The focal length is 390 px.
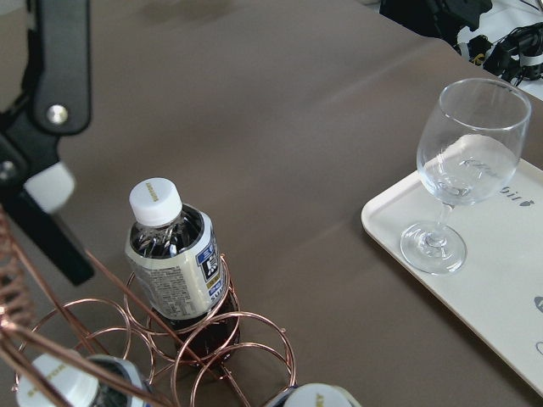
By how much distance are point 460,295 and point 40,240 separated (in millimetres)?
394

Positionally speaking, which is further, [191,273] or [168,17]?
[168,17]

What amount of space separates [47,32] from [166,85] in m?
0.658

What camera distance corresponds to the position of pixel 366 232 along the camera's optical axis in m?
0.465

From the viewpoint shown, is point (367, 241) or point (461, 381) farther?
point (367, 241)

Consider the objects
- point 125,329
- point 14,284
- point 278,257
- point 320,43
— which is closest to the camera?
point 14,284

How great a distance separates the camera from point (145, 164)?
0.590m

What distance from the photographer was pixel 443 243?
43.6 centimetres

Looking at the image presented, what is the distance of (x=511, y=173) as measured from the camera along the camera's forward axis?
0.311 metres

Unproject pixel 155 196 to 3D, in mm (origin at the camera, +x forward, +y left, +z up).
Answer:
(248, 74, 4)

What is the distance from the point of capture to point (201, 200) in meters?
0.529

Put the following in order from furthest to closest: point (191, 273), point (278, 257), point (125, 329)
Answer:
point (278, 257)
point (125, 329)
point (191, 273)

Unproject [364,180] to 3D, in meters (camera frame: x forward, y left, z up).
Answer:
(0.517, -0.121, 0.029)

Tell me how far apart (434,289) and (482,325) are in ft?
0.173

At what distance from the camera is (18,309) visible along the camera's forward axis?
0.113 m

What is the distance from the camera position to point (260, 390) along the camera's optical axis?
0.368 m

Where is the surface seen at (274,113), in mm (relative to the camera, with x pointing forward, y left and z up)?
(630, -3, 143)

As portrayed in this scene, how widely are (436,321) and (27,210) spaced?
1.242 ft

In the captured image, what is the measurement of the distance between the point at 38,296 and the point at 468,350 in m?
0.472

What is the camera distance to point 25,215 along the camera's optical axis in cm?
11.8

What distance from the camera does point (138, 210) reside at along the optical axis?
0.803ft

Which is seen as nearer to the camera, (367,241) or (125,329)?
(125,329)

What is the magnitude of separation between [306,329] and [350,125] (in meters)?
0.320
